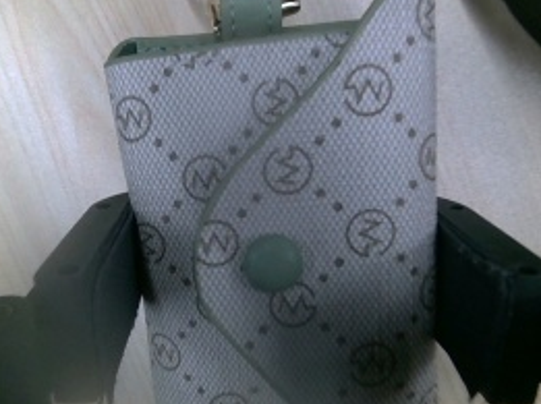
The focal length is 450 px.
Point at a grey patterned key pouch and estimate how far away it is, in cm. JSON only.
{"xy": [274, 123], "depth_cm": 7.4}
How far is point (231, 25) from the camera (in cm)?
8.1
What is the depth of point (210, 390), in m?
0.085
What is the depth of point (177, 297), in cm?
8.4
